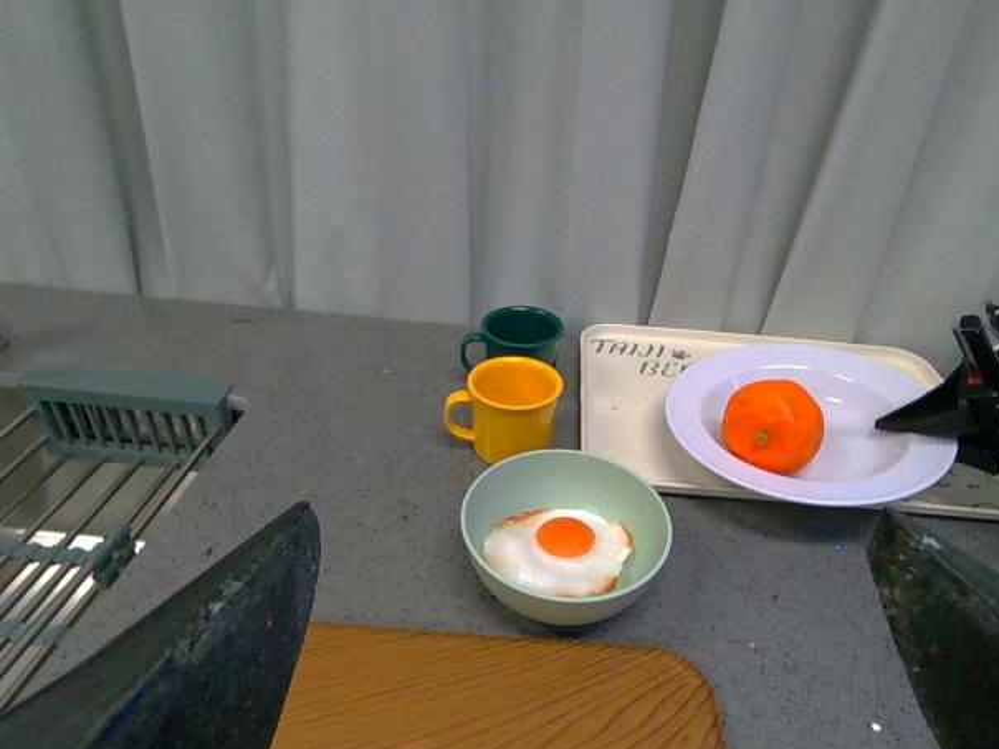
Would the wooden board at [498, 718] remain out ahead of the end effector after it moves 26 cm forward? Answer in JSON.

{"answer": false}

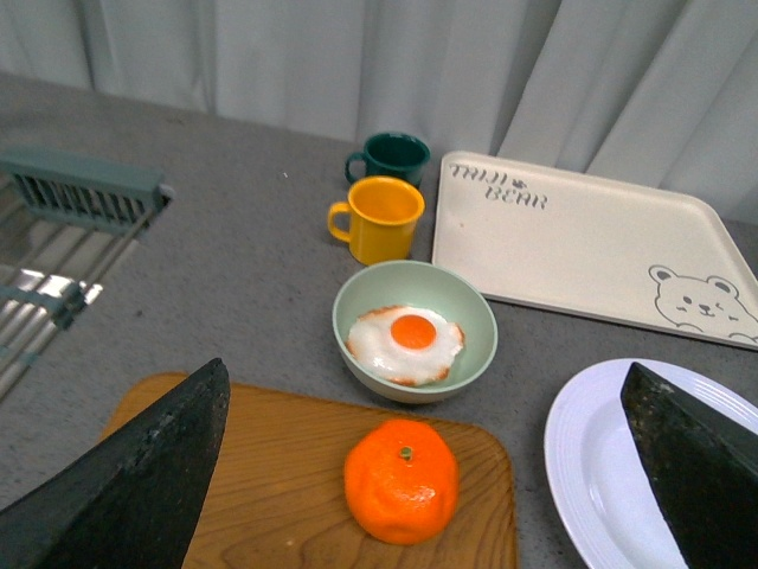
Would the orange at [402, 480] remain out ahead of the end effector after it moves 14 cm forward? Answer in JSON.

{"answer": false}

